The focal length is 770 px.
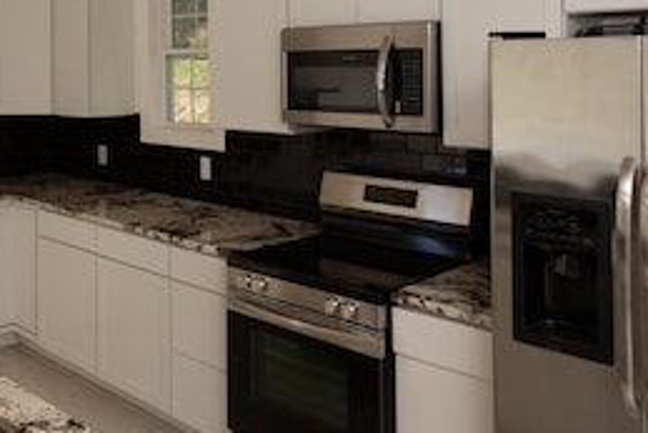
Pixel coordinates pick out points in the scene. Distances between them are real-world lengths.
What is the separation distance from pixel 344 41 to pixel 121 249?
1564 mm

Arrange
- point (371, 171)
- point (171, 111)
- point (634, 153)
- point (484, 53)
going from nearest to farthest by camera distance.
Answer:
point (634, 153), point (484, 53), point (371, 171), point (171, 111)

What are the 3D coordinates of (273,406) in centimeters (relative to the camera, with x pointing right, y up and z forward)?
(-20, -69, 297)

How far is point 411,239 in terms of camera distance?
3.14m

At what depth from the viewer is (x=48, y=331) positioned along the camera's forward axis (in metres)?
4.27

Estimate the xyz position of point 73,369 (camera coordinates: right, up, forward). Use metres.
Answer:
(-1.37, -0.81, 4.22)

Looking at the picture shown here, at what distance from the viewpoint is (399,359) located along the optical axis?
2625 mm

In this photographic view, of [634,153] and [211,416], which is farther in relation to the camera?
[211,416]

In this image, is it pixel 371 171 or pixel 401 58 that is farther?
pixel 371 171

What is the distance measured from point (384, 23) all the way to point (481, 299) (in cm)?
106

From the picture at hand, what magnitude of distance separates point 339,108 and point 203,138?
41.0 inches

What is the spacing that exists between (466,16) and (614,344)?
1.19 m

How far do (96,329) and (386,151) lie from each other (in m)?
1.77

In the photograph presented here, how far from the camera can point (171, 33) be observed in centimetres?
392

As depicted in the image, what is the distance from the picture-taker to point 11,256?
4472 mm

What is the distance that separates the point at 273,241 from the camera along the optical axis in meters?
3.37

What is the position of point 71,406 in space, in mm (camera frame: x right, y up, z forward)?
(-1251, -921, 3840)

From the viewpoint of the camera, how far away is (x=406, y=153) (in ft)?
10.6

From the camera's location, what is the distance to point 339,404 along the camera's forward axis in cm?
275

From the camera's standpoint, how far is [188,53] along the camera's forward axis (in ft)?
12.6

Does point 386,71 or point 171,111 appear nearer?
point 386,71

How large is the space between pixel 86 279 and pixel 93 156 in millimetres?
1202

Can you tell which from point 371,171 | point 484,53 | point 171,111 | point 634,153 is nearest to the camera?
point 634,153
